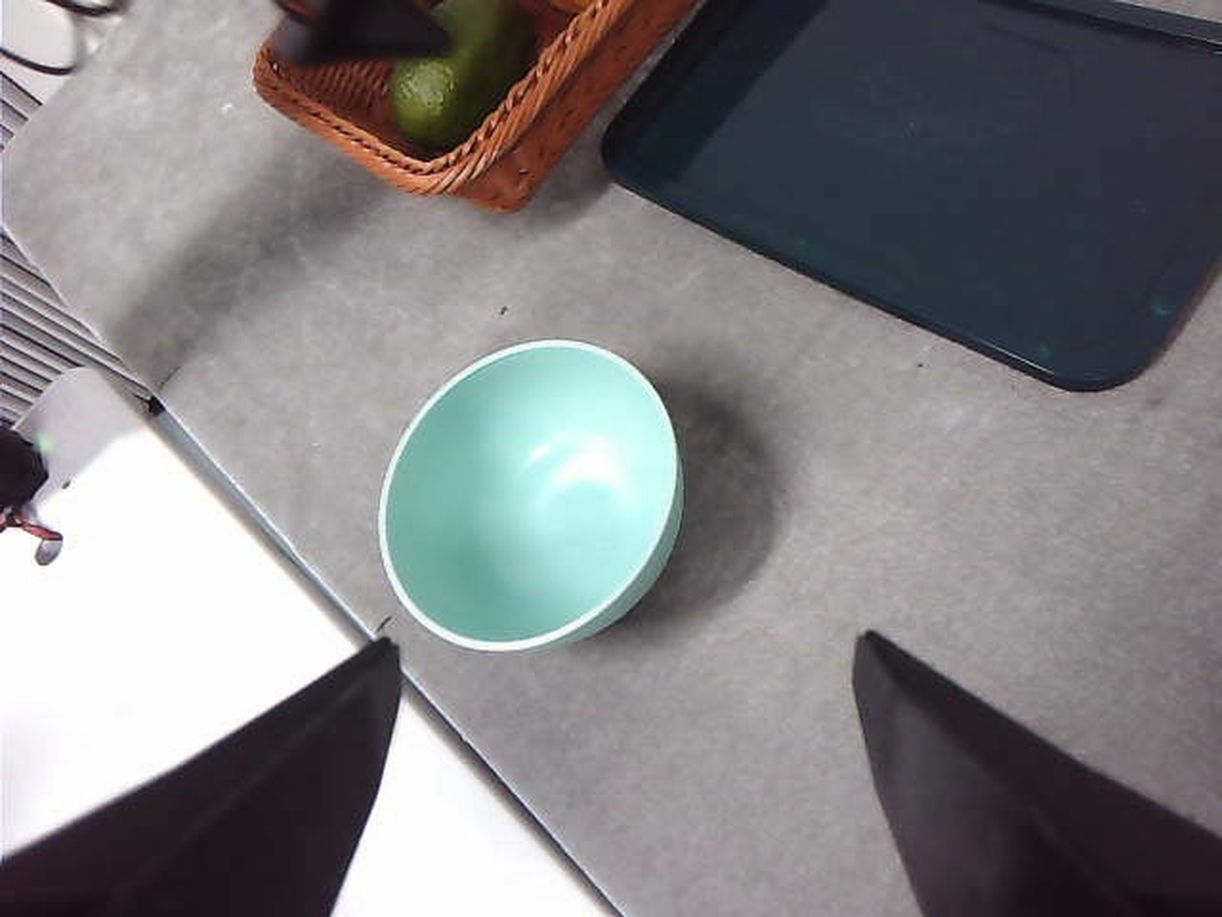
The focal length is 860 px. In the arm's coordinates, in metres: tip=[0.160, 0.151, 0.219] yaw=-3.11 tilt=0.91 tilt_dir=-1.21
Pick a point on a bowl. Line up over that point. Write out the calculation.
Bowl: pixel (526, 497)
Going straight down, the gripper lands at: (852, 799)
Gap right in the image ~ -0.124 m
Gap up in the image ~ 0.124 m
Image right, in the arm's axes = (cos(yaw), sin(yaw)) = (cos(-3.11), sin(-3.11)) = (-1.000, -0.032)
Image up, in the arm's axes = (-sin(yaw), cos(yaw)) = (0.032, -1.000)
Move = gap right * image right + gap up * image up = -0.124 * (-1.000, -0.032) + 0.124 * (0.032, -1.000) = (0.128, -0.120) m
Goal = tip + move = (0.160, 0.151) + (0.128, -0.120) = (0.288, 0.031) m
Distance to move = sqrt(0.128**2 + (-0.120)**2) = 0.175 m
Lined up already (within 0.02 m)? 0.175 >= 0.02, so no
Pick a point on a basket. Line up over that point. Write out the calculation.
Basket: pixel (518, 144)
Going straight down, the gripper lands at: (852, 799)
Gap right in the image ~ -0.112 m
Gap up in the image ~ 0.279 m
Image right, in the arm's axes = (cos(yaw), sin(yaw)) = (cos(-3.11), sin(-3.11)) = (-1.000, -0.032)
Image up, in the arm's axes = (-sin(yaw), cos(yaw)) = (0.032, -1.000)
Move = gap right * image right + gap up * image up = -0.112 * (-1.000, -0.032) + 0.279 * (0.032, -1.000) = (0.121, -0.275) m
Goal = tip + move = (0.160, 0.151) + (0.121, -0.275) = (0.281, -0.124) m
Distance to move = sqrt(0.121**2 + (-0.275)**2) = 0.300 m
Lined up already (within 0.02 m)? 0.300 >= 0.02, so no
